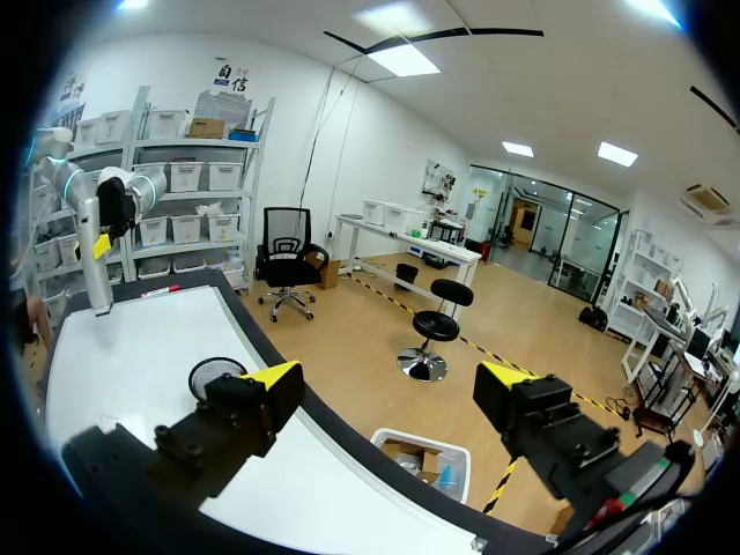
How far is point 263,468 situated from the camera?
214 millimetres

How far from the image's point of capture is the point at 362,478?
24.1 centimetres

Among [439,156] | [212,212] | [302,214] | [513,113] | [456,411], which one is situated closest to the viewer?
[456,411]

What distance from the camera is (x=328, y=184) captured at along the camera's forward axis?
110.85 inches

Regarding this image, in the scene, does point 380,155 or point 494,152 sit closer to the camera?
point 380,155

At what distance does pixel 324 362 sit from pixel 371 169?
2.735 meters

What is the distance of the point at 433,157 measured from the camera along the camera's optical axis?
13.943ft

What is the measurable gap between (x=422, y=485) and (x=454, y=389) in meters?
1.409

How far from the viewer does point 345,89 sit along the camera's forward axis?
239.6 centimetres

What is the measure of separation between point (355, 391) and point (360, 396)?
0.043 m

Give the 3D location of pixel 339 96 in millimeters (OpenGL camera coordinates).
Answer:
(-564, 2265, -2391)

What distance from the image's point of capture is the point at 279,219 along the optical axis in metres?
1.880

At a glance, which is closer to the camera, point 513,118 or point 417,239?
point 417,239

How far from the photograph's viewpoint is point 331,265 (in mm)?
2486

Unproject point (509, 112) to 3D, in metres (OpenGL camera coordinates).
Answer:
(1.816, 2.404, -2.597)

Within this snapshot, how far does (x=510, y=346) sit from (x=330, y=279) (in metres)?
1.994

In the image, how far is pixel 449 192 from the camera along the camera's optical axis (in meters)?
5.078

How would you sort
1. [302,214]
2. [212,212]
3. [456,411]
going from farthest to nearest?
[302,214]
[212,212]
[456,411]

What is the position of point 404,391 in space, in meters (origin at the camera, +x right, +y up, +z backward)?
(0.124, -0.721, -1.427)

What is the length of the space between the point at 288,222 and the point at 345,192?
4.306 feet

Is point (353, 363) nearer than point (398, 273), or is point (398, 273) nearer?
point (353, 363)

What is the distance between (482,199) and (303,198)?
4.537 m

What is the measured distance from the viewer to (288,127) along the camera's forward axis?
212.5 cm
